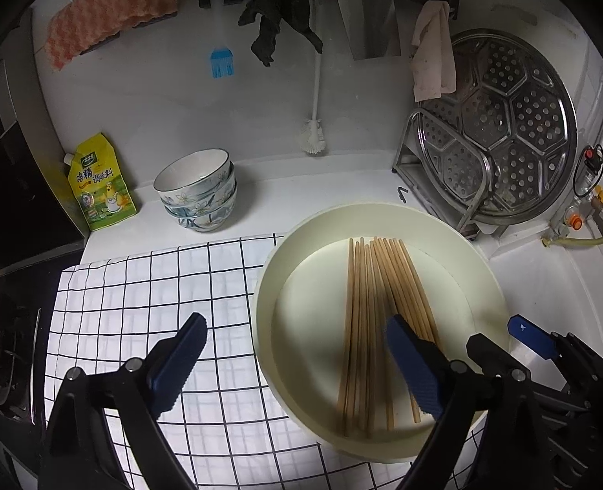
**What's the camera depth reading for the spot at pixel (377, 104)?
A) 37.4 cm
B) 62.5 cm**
A

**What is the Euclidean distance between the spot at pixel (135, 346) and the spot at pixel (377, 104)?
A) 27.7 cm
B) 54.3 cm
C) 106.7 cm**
B

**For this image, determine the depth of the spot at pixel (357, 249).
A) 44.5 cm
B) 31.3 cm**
B

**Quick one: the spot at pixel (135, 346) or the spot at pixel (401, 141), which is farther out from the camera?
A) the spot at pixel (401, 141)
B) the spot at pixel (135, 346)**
A

